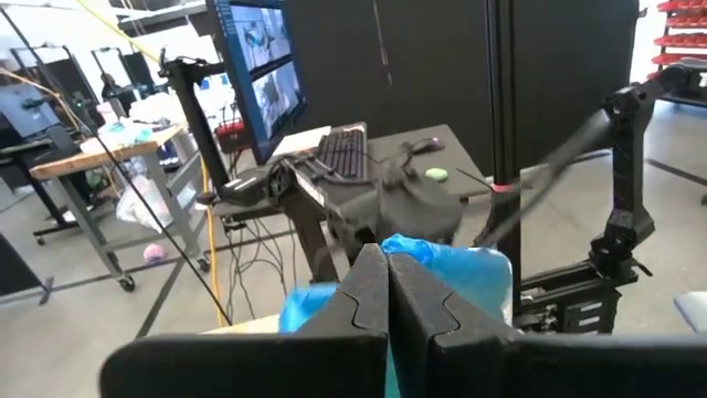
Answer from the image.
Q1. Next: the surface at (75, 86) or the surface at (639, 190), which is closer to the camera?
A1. The surface at (639, 190)

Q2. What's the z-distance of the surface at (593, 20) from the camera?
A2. 2.46 m

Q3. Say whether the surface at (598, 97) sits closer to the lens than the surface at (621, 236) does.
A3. No

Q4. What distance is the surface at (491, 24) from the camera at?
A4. 0.51 m

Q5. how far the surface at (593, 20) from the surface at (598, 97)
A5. 0.57 m

